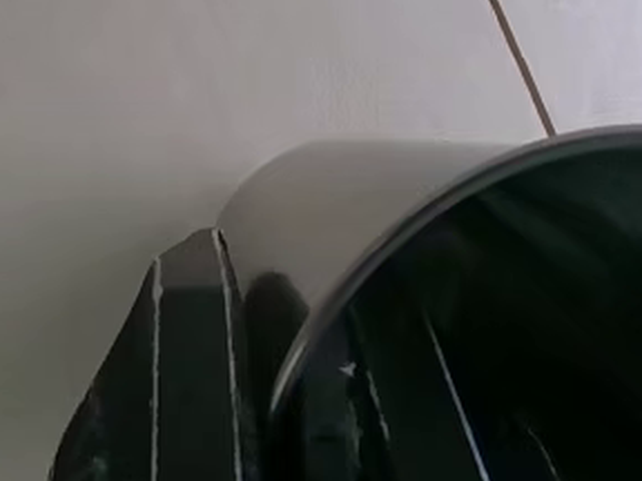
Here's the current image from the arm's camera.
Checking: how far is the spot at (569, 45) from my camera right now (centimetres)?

21.1 centimetres

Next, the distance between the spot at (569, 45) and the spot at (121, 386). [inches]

6.8 inches

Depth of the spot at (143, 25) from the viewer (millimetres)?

142 millimetres

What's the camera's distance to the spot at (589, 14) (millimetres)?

216 millimetres

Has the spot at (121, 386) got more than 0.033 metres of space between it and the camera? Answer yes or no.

Yes

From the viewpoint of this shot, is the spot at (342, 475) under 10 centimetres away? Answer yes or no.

Yes

